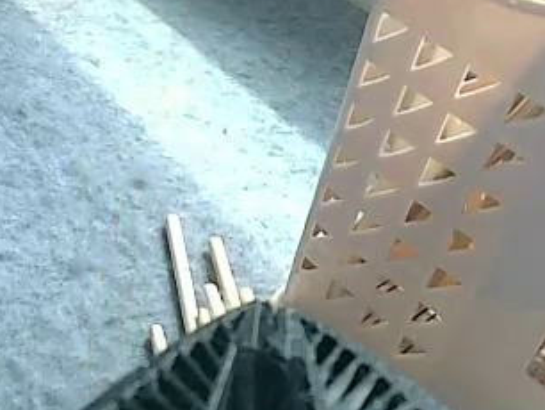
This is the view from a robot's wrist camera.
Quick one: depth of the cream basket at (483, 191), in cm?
Around 22.5 cm

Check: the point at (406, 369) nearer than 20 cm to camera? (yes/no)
No

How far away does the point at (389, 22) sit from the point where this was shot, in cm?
Around 22.8 cm

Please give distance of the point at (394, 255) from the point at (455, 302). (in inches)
Around 1.0 in

